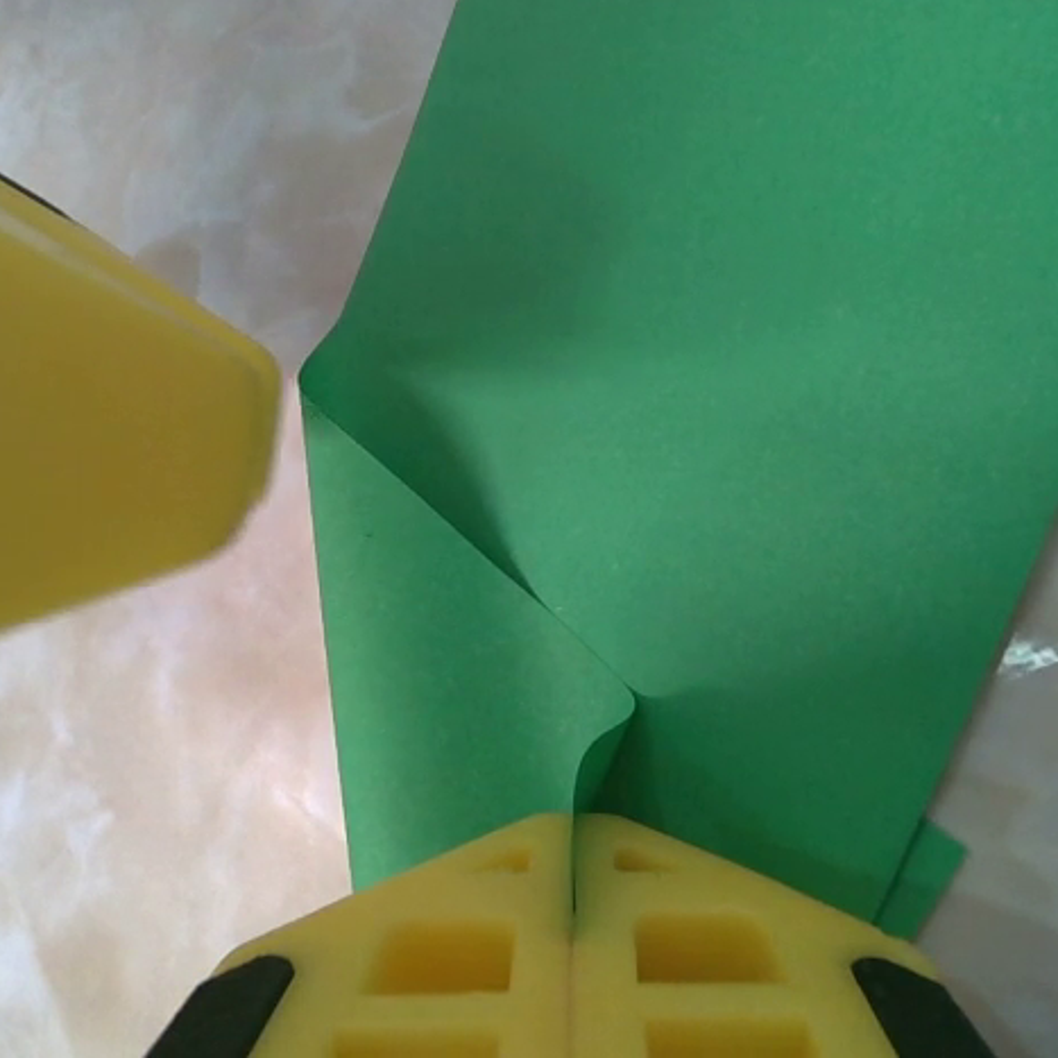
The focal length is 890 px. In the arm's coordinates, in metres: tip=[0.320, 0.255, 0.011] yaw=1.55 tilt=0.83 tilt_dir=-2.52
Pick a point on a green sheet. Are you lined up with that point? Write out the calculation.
Green sheet: at (705, 384)
Spot straight below the gripper: (589, 857)
Offset right in the picture: about 0.017 m
Offset up in the picture: about 0.049 m
Picture right, in the arm's axes = (cos(yaw), sin(yaw)) = (cos(1.55), sin(1.55)) = (0.021, 1.000)
Picture up, in the arm's axes = (-sin(yaw), cos(yaw)) = (-1.000, 0.021)
Move = offset right * picture right + offset up * picture up = 0.017 * (0.021, 1.000) + 0.049 * (-1.000, 0.021) = (-0.049, 0.018) m
Goal = tip + move = (0.320, 0.255) + (-0.049, 0.018) = (0.271, 0.273) m
Distance to move = sqrt((-0.049)^2 + 0.018^2) = 0.052 m
Lined up (within 0.02 m)? 0.052 >= 0.02, so no
